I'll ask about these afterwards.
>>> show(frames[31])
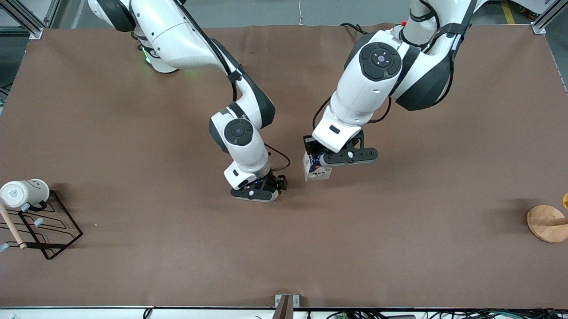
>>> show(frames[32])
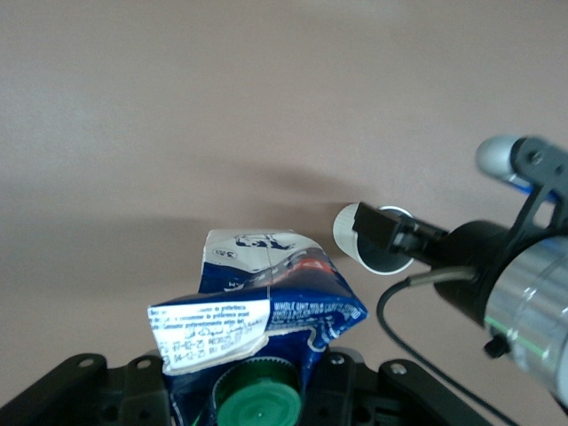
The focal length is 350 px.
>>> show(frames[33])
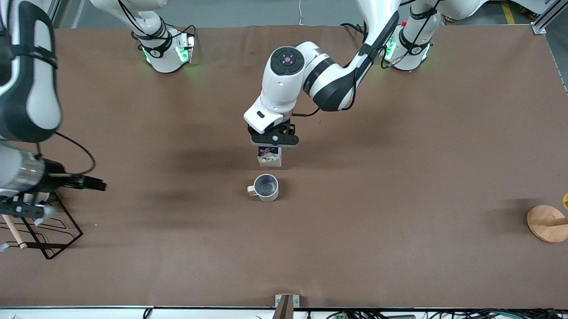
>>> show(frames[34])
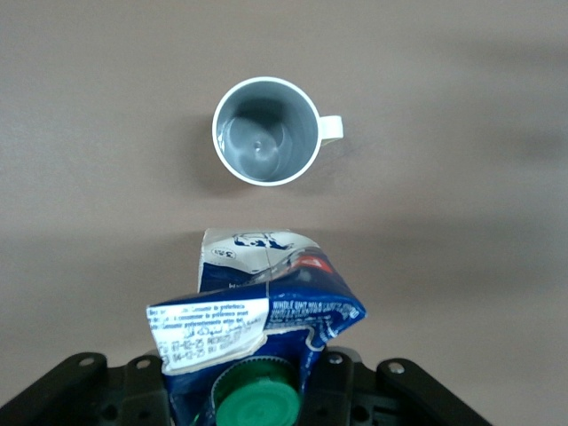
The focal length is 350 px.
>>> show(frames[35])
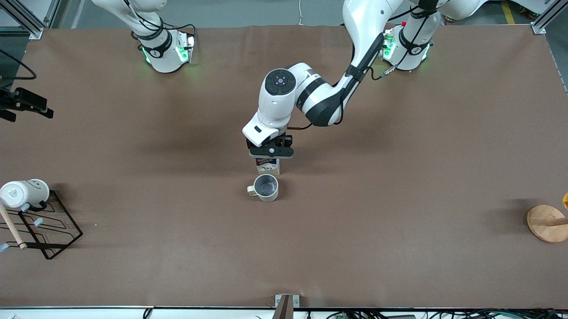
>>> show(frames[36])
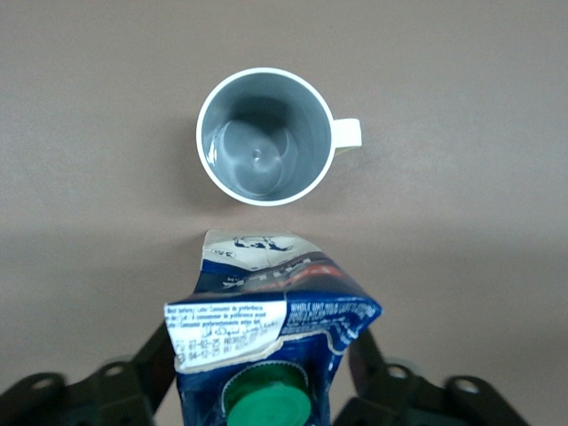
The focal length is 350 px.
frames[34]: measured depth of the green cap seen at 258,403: 0.11 m
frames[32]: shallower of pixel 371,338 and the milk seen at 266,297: the milk seen at 266,297
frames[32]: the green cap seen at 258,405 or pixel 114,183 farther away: pixel 114,183
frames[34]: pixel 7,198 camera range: 0.32 m
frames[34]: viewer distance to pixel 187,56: 0.33 m
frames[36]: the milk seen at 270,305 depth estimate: 0.11 m
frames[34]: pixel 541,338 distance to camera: 0.43 m
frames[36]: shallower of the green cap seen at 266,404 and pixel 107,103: the green cap seen at 266,404
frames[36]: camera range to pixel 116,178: 0.28 m
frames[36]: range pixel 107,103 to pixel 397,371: 0.28 m
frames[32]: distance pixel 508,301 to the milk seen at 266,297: 0.16 m
